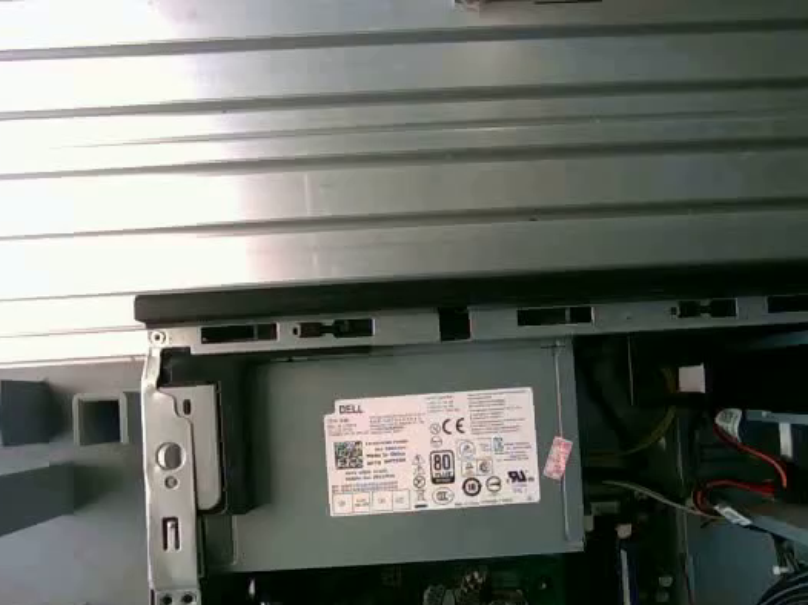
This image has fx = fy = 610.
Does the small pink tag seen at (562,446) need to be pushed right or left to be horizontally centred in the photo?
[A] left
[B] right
A
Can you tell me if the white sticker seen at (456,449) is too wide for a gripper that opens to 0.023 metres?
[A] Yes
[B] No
A
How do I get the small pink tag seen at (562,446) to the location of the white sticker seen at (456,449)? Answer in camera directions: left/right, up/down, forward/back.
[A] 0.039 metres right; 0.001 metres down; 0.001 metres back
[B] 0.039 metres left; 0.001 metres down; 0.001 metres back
B
